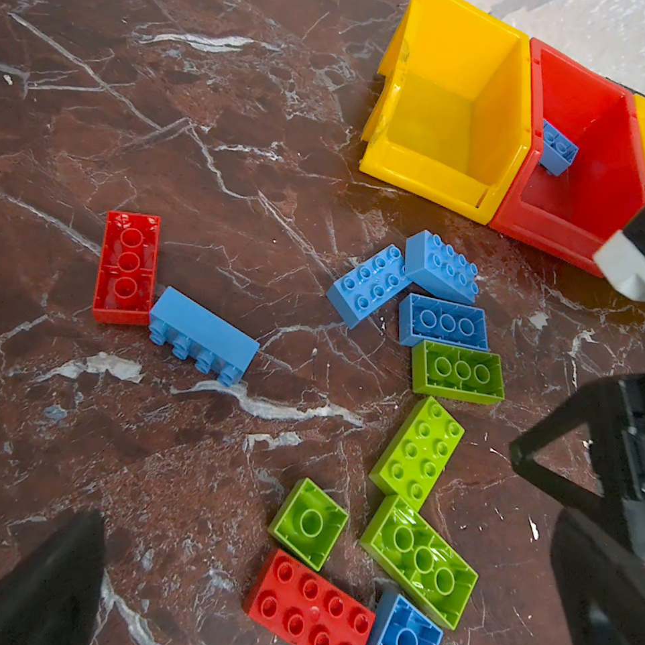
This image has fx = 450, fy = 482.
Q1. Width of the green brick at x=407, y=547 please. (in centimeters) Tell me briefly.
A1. For the green brick at x=407, y=547, the width is 3.5 cm.

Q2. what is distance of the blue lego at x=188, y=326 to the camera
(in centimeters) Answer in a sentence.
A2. The blue lego at x=188, y=326 appears at a camera distance of 26.4 cm.

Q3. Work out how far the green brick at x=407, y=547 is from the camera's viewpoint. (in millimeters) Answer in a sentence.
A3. The range from the camera to the green brick at x=407, y=547 is 265 mm.

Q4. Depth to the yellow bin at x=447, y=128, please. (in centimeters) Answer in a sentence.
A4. Relative to the camera, the yellow bin at x=447, y=128 sits at a depth of 45.4 cm.

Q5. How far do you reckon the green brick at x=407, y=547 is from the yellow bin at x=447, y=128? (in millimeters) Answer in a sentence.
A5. Measured in 3D, the distance from the green brick at x=407, y=547 to the yellow bin at x=447, y=128 is 354 mm.

